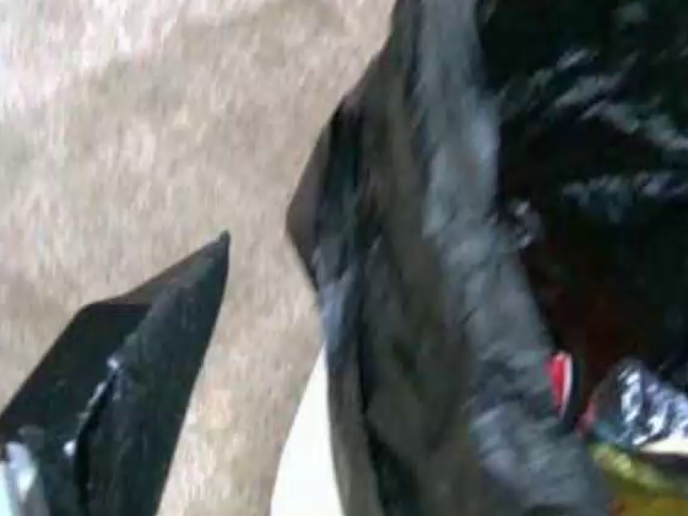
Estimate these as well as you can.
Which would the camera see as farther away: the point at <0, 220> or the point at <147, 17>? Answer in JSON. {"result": "point at <147, 17>"}
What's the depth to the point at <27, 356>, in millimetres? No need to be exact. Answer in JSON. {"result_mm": 345}
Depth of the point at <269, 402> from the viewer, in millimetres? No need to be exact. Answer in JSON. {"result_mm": 378}
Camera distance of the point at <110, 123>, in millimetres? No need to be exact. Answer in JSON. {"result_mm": 420}
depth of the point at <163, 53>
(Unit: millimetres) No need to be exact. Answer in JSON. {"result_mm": 458}
